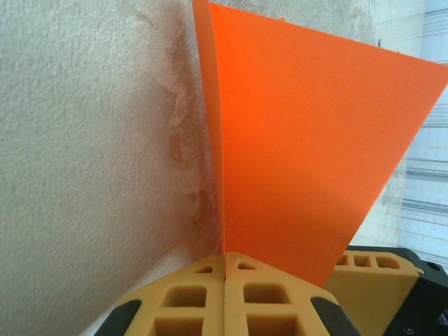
Q: Is the paper plane near 301,154 located at the right of the gripper, in this picture?
A: yes
Q: Report the depth value at the paper plane near 301,154.
A: 4.3 in
